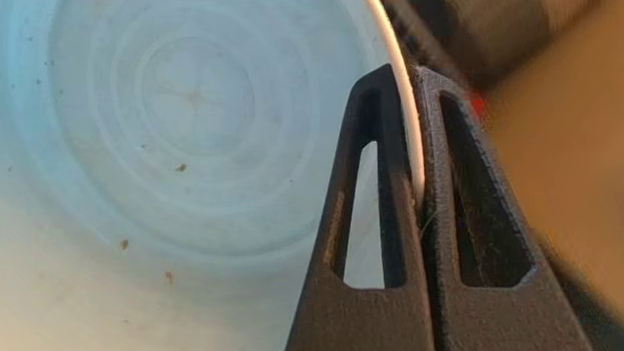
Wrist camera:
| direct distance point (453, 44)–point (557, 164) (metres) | 0.21 |
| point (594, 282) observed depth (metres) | 0.72 |
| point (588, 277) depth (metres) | 0.73 |
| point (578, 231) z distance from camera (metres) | 0.76 |
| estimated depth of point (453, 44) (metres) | 0.84 |
